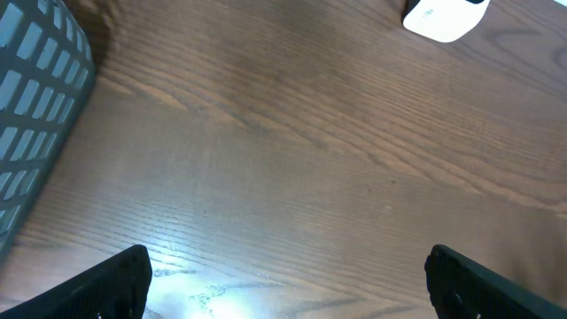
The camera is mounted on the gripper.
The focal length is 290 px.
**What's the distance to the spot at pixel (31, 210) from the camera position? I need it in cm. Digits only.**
30.4

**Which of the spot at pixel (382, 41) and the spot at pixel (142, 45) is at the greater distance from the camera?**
spot at pixel (382, 41)

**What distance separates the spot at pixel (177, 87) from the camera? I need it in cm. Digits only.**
34.1

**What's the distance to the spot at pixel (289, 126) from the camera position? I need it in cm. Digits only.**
37.0

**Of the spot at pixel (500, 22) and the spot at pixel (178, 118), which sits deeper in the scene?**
spot at pixel (500, 22)

